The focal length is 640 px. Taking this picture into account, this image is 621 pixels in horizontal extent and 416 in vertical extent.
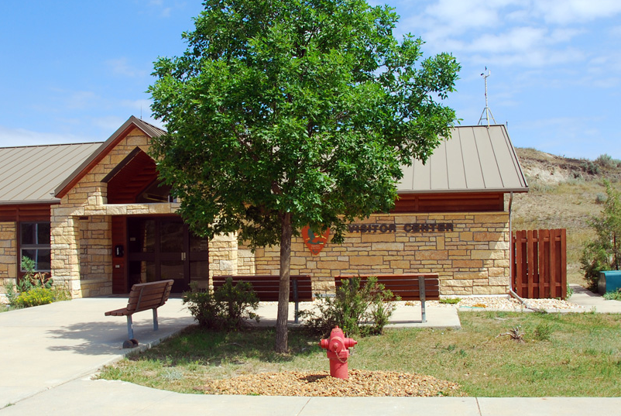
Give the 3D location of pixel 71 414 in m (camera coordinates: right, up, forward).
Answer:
(-2.29, -1.97, 5.94)

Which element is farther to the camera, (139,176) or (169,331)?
(139,176)

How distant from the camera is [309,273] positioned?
1682 centimetres

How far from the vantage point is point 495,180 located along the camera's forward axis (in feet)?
53.6

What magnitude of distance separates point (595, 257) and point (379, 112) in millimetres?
13506

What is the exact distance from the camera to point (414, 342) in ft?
33.0

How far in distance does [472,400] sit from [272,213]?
459cm

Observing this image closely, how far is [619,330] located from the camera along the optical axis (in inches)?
433

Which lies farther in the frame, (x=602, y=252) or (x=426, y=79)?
(x=602, y=252)

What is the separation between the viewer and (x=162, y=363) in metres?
8.40

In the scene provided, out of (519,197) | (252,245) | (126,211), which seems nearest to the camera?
(252,245)

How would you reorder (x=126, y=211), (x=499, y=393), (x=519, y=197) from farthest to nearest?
1. (x=519, y=197)
2. (x=126, y=211)
3. (x=499, y=393)

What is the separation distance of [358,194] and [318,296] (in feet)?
12.5

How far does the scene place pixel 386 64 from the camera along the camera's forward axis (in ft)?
31.4

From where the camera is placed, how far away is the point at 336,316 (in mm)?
10397

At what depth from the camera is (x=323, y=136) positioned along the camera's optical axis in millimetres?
8149

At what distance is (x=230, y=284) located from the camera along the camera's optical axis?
11173 mm

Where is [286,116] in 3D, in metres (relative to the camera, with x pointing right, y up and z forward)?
(-0.32, 1.16, 8.14)

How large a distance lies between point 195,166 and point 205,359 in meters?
2.76

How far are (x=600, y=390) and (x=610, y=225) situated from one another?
13.6 m

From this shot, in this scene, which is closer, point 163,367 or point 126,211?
point 163,367

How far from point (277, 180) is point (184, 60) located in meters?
2.64

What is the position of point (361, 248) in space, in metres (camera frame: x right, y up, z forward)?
(1.32, -1.04, 16.58)
